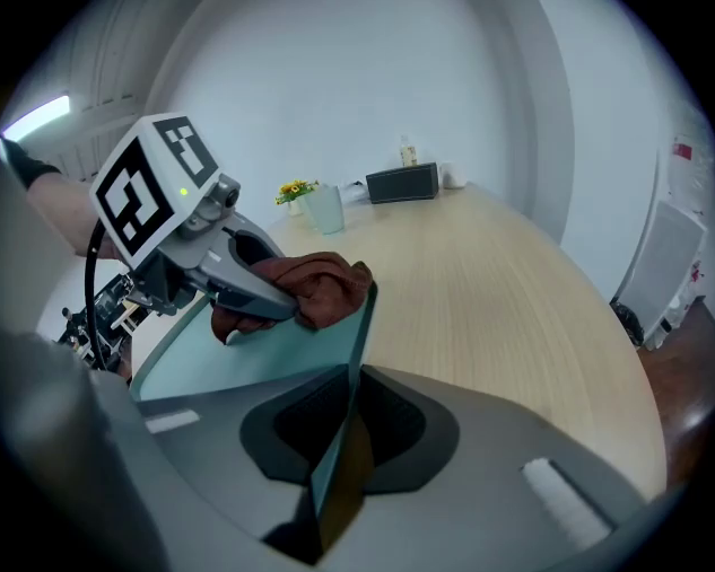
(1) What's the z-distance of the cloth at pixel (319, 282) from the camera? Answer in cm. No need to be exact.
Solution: 16
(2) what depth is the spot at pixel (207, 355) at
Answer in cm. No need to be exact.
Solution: 16
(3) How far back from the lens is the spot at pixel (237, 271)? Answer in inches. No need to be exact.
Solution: 5
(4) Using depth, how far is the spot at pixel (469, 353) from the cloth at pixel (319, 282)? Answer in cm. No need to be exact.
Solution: 14
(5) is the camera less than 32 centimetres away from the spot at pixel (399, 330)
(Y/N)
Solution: Y
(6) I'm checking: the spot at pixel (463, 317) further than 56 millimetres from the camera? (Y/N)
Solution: Y
